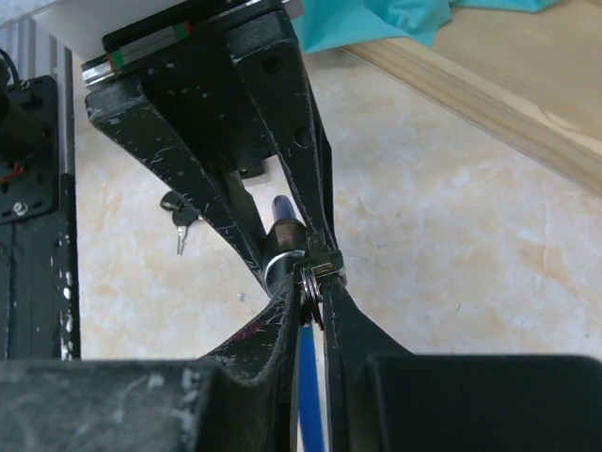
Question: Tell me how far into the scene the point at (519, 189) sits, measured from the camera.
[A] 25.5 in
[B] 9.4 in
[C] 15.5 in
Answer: C

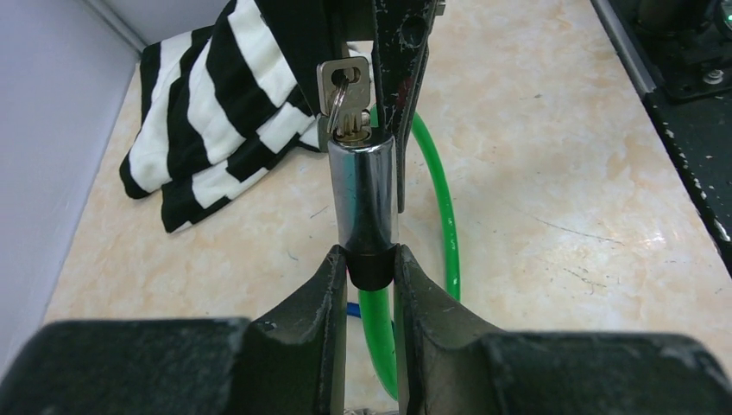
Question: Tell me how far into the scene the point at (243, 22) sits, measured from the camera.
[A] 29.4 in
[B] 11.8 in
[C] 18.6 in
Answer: C

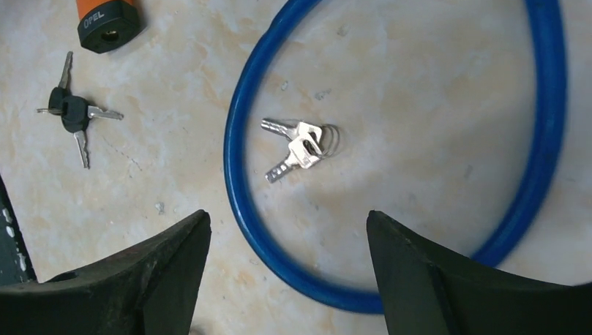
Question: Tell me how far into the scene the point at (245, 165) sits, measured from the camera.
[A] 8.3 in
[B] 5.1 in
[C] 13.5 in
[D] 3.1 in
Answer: A

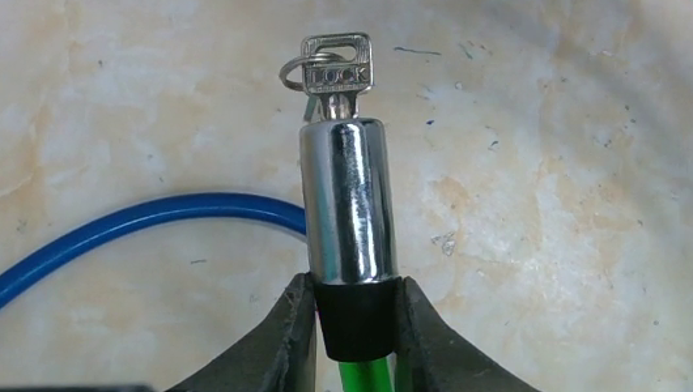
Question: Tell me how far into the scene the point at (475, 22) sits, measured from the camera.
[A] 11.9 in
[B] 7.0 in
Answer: A

